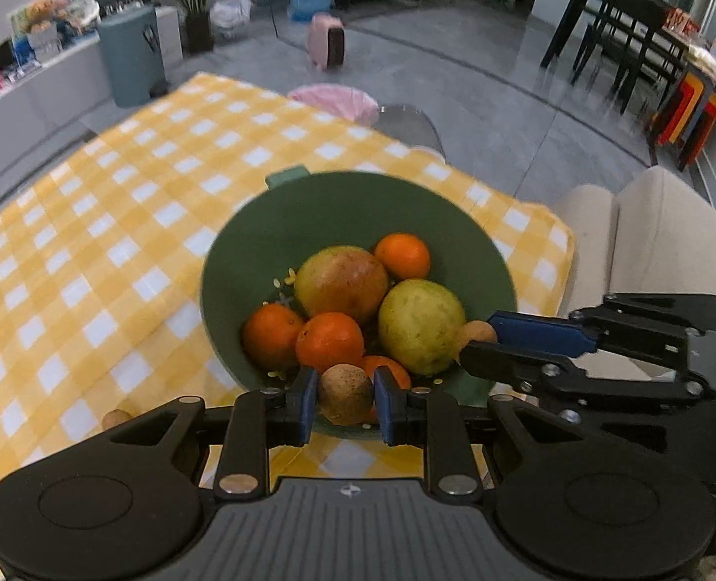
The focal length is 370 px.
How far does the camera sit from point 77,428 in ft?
0.701

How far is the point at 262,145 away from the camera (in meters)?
0.415

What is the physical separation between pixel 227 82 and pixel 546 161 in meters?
1.194

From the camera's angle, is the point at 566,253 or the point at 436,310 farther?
the point at 566,253

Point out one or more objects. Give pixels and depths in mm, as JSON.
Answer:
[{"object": "larger reddish-yellow fruit", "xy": [341, 276], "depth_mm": 252}, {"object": "yellow-green pear-like fruit", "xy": [421, 323], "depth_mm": 237}, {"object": "green bowl", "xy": [268, 234], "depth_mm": 270}]

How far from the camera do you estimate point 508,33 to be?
94.38 inches

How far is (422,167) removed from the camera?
42.1cm

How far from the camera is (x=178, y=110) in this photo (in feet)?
1.500

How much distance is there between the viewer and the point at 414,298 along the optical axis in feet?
0.805

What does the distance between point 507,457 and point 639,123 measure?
2811 mm

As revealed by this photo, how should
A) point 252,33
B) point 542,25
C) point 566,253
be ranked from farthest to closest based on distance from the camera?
1. point 542,25
2. point 252,33
3. point 566,253

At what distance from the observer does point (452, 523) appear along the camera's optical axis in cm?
5.0

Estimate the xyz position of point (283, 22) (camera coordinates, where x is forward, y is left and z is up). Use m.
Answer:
(1.879, 0.459, 1.693)

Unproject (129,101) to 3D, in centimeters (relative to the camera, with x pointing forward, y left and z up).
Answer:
(120.2, 95.4, 79.4)

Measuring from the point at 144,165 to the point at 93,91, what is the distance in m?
1.379

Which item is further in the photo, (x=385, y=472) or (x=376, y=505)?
(x=385, y=472)

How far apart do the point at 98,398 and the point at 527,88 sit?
2.182 metres

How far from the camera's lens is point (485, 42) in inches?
81.79
